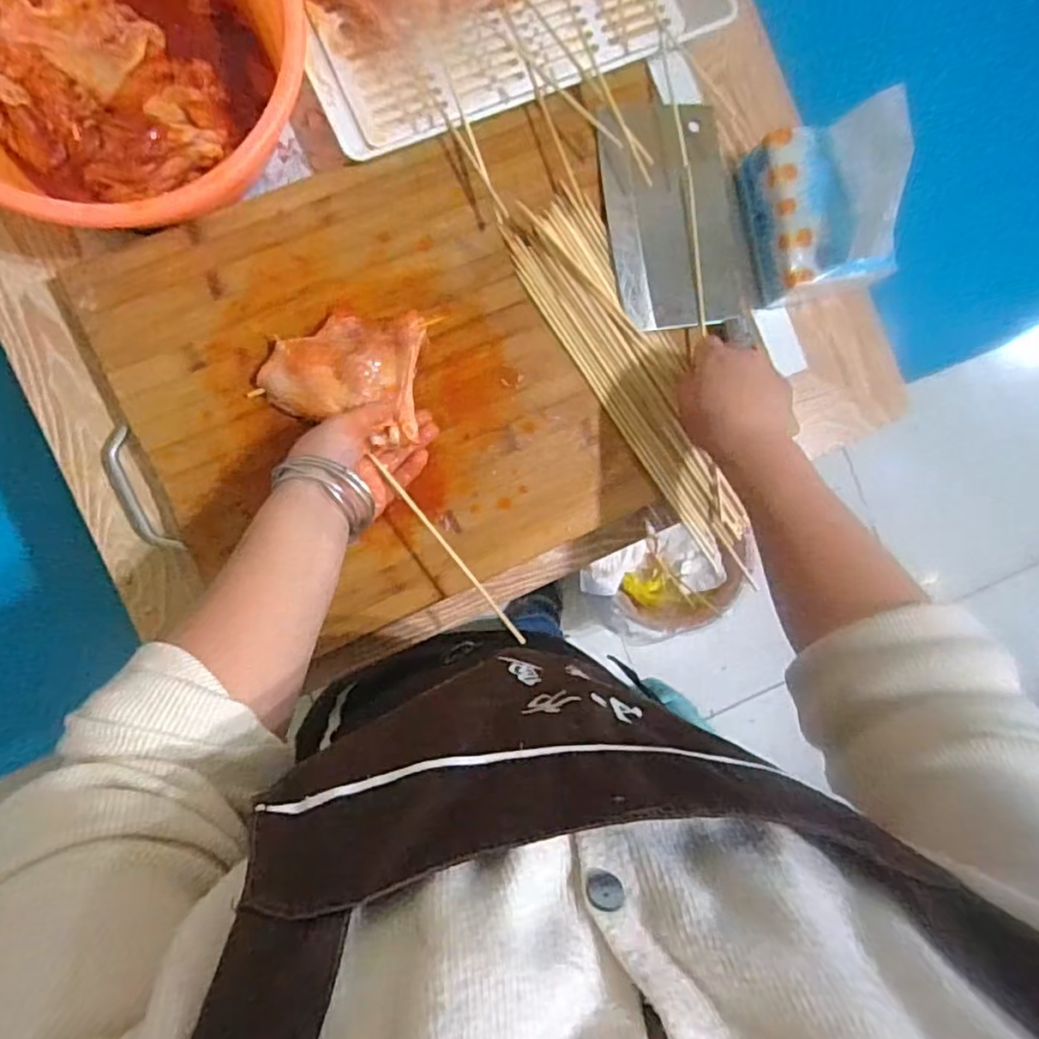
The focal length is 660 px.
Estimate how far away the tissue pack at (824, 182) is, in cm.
53.2
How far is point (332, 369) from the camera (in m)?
0.48
